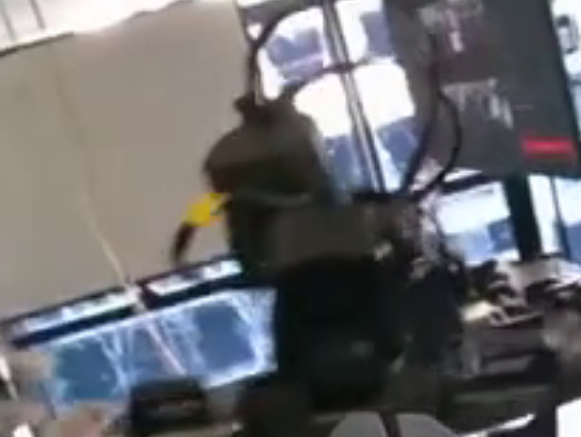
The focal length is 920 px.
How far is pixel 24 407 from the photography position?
0.52 metres

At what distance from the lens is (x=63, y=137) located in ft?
10.36

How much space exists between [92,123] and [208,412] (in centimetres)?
286.2

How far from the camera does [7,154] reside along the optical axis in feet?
10.31

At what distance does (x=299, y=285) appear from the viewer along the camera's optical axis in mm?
413

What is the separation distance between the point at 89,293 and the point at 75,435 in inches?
110.75

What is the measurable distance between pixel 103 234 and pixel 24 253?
280mm

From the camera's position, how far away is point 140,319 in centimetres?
339.9

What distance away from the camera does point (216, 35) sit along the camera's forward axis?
3.23 metres

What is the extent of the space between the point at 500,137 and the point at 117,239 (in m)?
2.23

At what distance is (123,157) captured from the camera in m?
3.19

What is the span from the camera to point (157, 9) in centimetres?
321.9

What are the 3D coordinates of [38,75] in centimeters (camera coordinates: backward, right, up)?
(-315.1, -84.2, 47.3)

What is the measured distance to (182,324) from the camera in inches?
134.28

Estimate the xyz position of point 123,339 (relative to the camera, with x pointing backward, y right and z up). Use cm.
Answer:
(-339.9, -61.6, -44.9)

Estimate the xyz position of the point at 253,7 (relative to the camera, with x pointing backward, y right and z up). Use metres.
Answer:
(-3.520, -0.134, 0.782)
